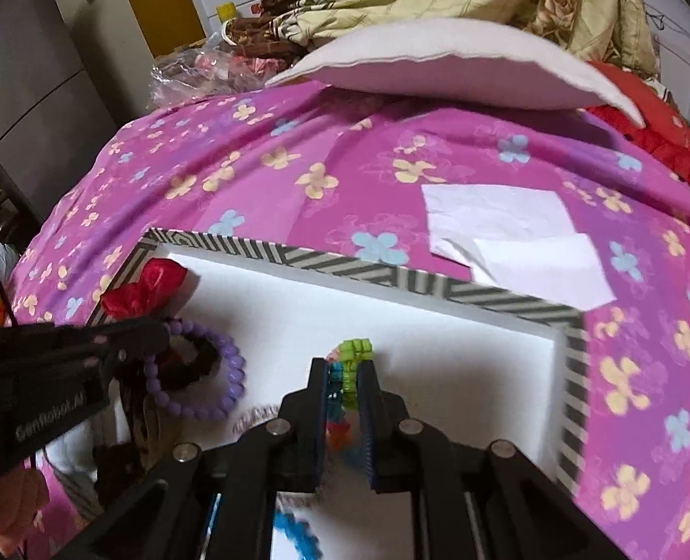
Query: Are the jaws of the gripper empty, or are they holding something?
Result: The jaws are holding a small multicoloured item.
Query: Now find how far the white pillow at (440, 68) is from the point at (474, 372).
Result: About 28.2 centimeters.
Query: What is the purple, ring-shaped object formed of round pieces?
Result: A beaded bracelet
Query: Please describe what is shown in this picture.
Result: A black gripper holds a colourful item above a white box with a striped rim, which contains bracelets and other small accessories and rests on a pink and purple floral bedspread.
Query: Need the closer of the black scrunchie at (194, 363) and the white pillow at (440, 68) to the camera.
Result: The black scrunchie is closer to the camera.
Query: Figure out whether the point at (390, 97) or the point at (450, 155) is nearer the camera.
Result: That would be the point at (450, 155).
